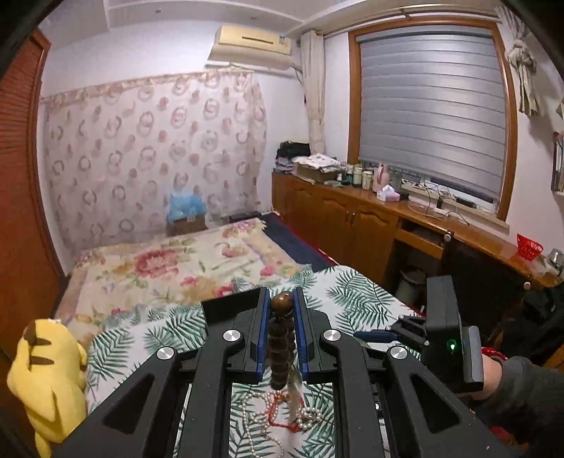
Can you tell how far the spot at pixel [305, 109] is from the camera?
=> ~2.24 metres
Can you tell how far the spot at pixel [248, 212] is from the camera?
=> ~2.33 metres
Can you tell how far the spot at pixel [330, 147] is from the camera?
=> ~2.09 metres
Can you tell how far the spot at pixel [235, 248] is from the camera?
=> ~1.26 metres
